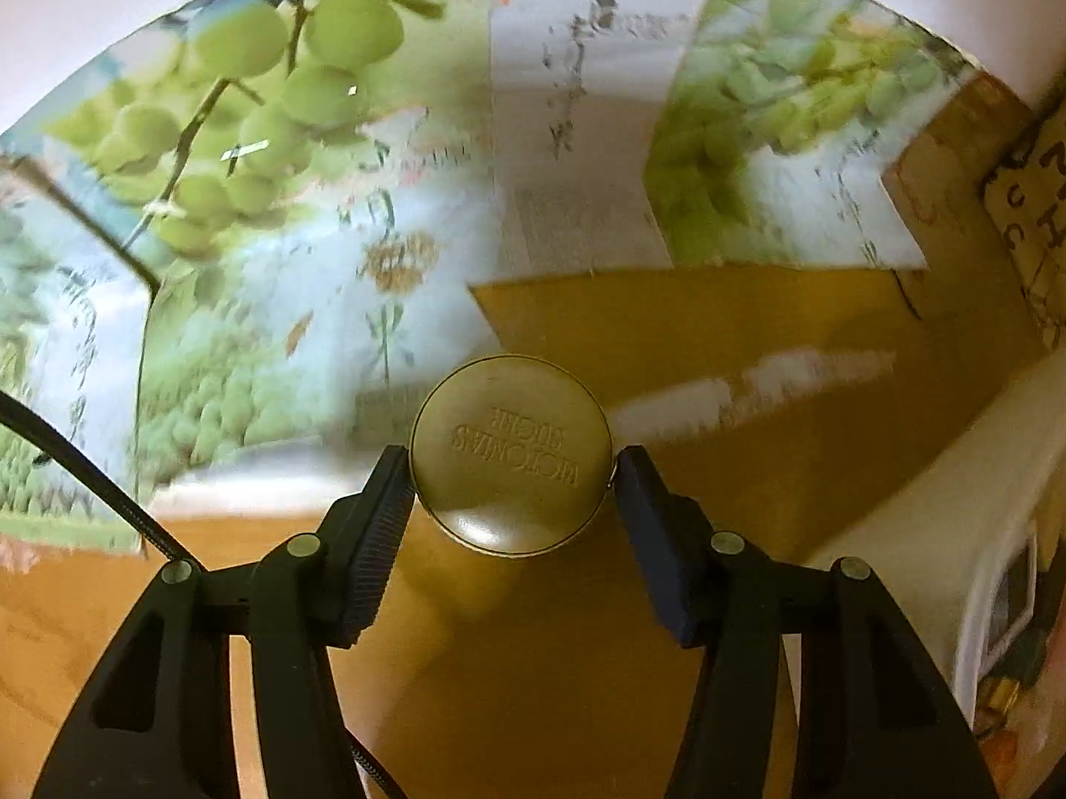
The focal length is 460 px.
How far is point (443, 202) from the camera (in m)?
0.158
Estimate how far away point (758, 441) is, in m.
0.131
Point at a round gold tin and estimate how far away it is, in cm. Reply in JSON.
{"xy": [511, 445], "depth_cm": 10.6}
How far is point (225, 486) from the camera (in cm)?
12.1
